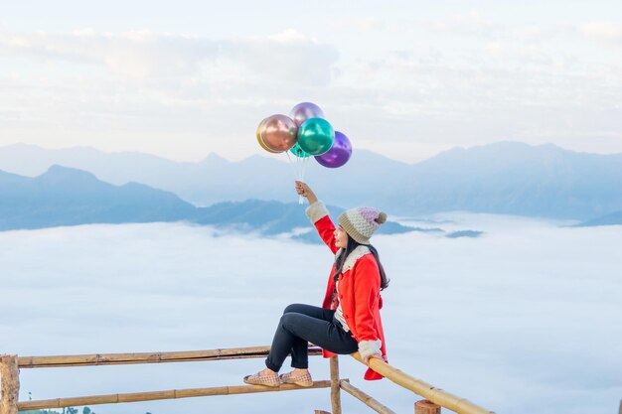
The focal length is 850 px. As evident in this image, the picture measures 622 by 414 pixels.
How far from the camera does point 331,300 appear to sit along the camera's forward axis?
4285 millimetres

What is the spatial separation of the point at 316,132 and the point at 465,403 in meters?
2.23

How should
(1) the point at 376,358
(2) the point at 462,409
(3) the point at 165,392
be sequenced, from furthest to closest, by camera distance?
(3) the point at 165,392 > (1) the point at 376,358 > (2) the point at 462,409

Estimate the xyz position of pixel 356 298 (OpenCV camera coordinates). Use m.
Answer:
(0.20, 0.41, 3.84)

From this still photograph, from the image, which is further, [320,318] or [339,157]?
[339,157]

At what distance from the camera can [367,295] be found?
3816 mm

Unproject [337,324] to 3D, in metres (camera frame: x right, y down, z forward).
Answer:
(0.12, 0.55, 4.00)

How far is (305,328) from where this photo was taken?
4.07m

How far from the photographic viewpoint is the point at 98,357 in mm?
4395

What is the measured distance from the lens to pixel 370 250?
3.93 meters

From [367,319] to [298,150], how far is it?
60.3 inches

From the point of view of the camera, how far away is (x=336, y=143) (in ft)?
16.5

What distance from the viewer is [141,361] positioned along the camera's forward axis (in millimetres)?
4480

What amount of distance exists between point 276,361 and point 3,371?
52.6 inches

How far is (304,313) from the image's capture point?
422cm

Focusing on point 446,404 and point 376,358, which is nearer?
point 446,404

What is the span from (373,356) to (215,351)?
1146 millimetres

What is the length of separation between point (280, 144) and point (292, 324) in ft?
4.03

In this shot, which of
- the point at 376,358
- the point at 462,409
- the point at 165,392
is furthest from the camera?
the point at 165,392

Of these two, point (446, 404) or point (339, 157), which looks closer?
point (446, 404)

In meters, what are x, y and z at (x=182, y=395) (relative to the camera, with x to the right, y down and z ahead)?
(-0.69, 1.01, 4.56)

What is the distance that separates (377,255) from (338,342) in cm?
44

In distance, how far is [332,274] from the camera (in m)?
4.23
